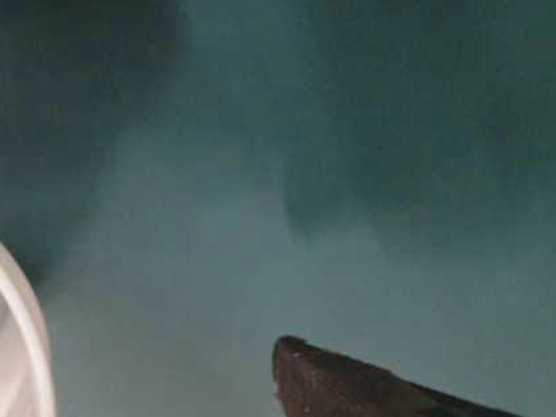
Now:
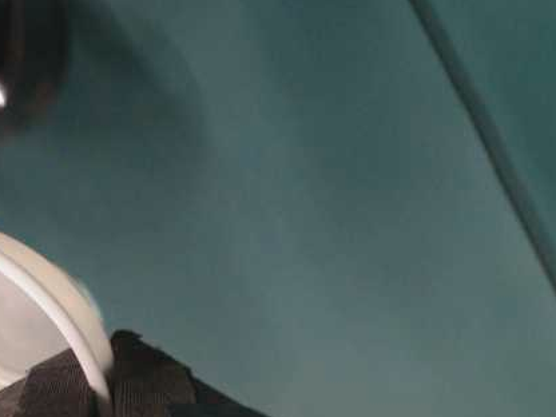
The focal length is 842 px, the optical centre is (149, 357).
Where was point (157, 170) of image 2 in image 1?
[89, 47]
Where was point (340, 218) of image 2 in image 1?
[375, 147]
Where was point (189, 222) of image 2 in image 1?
[136, 137]
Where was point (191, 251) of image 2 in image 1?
[138, 185]
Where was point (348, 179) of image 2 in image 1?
[395, 85]
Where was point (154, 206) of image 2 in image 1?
[82, 107]
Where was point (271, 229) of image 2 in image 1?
[267, 157]
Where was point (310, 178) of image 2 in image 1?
[336, 79]
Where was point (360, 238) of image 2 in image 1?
[403, 181]
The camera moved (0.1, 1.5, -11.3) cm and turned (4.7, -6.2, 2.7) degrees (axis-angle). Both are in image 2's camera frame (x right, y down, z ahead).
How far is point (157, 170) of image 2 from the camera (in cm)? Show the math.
Same point in image 1: (89, 47)
Lens distortion: small
Corrected for the turn = (89, 47) rotated by (-4.7, 6.2, -2.7) degrees = (168, 125)
Shift in y = 125 - 170 = -45 px
Pixels from centre = 125 - 357 = -232 px
Depth = (focal length * move down - pixels from centre * move ahead) / shift = (842 * 1.5 - (-232) * (-11.3)) / (-45) = (1263 - 2621.6) / (-45) = -1358.6 / (-45) = 30.2 cm
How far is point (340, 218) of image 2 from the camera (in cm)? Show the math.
Same point in image 1: (375, 147)
Lens distortion: small
Corrected for the turn = (375, 147) rotated by (-4.7, 6.2, -2.7) degrees = (462, 200)
Shift in x = 462 - 340 = 122 px
Pixels from centre = 462 - 149 = 313 px
Depth = (focal length * move right - pixels from centre * move ahead) / shift = (842 * 0.1 - 313 * (-11.3)) / 122 = (84.2 - (-3536.9)) / 122 = 3621.1 / 122 = 29.7 cm
